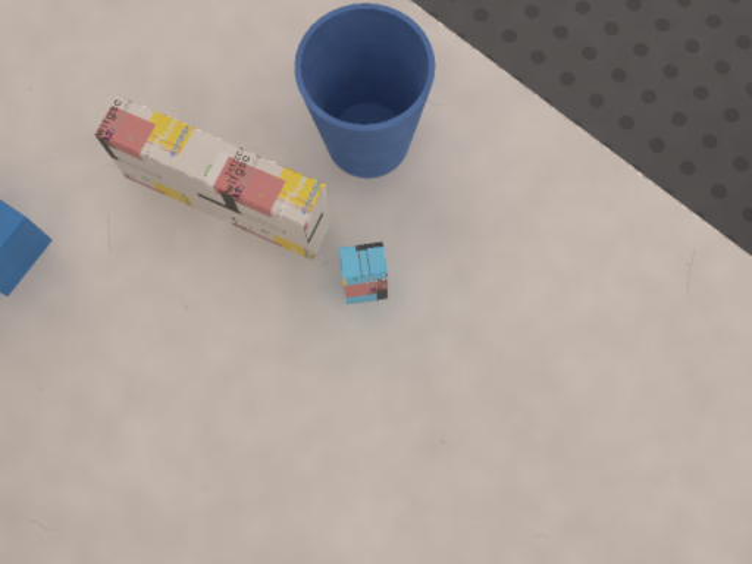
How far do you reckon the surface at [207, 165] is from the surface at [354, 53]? 10 cm
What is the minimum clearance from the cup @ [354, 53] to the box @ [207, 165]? 2 cm
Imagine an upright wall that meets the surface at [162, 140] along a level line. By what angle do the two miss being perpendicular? 0°
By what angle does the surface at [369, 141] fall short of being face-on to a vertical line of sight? 83°
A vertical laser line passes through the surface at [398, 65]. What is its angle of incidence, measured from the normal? 83°
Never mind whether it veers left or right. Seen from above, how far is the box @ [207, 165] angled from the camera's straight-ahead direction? 63°
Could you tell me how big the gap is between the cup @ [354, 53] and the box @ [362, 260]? 5 cm
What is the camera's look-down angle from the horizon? 75°
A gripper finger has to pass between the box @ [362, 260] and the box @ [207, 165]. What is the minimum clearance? 2 cm
